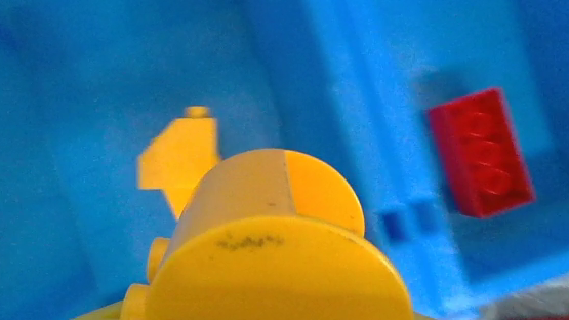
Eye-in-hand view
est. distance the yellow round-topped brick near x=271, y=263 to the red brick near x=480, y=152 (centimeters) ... 20.3
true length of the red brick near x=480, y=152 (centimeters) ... 6.4
